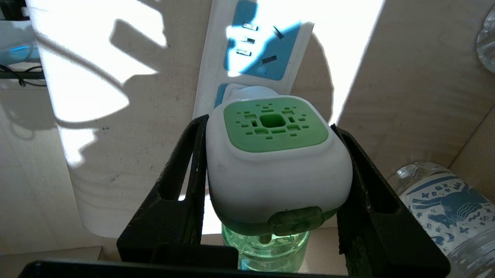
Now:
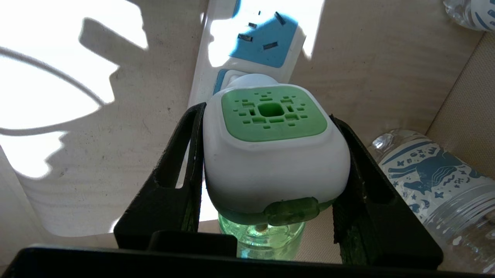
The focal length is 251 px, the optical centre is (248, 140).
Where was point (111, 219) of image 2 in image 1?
hidden
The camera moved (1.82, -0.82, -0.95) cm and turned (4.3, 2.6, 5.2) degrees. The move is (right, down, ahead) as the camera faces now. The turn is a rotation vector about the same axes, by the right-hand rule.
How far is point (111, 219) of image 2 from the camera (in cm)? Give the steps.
In image 1: hidden, so can't triangulate
Depth: about 20.2 cm
